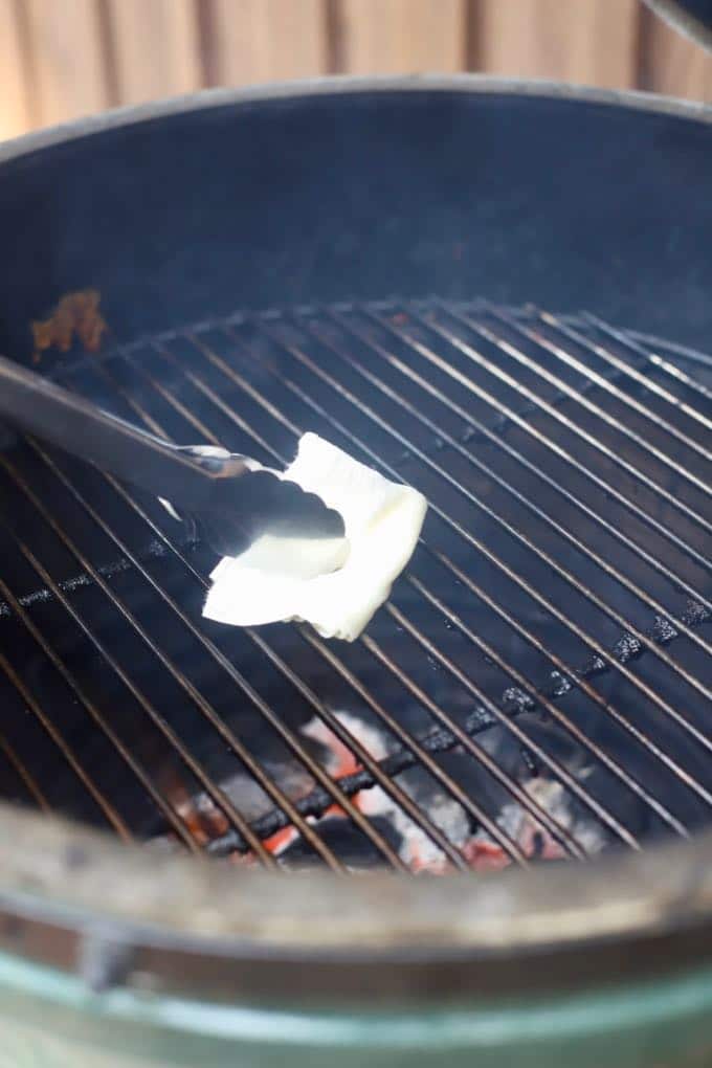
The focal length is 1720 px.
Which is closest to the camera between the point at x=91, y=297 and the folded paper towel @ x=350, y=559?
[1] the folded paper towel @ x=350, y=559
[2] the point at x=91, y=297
1
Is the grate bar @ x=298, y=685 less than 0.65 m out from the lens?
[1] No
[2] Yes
1
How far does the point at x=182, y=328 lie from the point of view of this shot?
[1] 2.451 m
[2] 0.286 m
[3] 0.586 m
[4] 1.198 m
4
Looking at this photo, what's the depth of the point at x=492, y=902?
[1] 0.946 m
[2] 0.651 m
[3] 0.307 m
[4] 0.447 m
2
